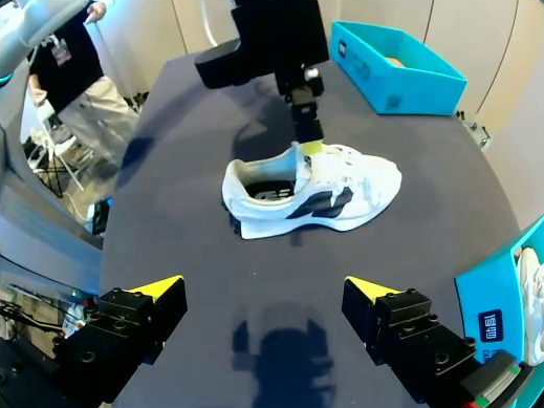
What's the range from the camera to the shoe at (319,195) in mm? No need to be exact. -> The depth is 283 mm.
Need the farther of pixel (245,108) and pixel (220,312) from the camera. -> That's pixel (245,108).
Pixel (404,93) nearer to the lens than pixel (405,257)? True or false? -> False
